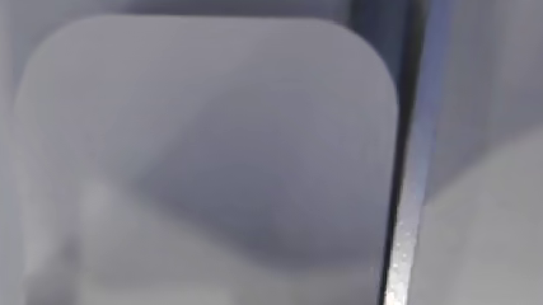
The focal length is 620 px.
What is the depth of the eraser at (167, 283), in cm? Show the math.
True size ~ 6.0 cm
Endpoints: (27, 283), (379, 283)
Size in pixels = 379 - 27 = 352 px
Distance = focal length * true size / size in pixels = 620 * 6.0 / 352 = 10.6 cm
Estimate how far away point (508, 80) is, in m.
0.130
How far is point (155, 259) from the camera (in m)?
0.106
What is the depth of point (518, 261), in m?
0.146
